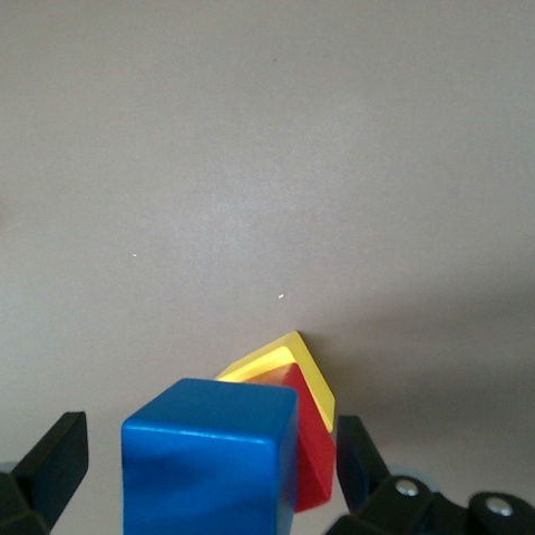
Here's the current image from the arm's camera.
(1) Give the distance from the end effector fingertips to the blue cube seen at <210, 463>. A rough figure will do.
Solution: 4 cm.
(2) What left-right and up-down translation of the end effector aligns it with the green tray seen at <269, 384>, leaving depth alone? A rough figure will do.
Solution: Not in view.
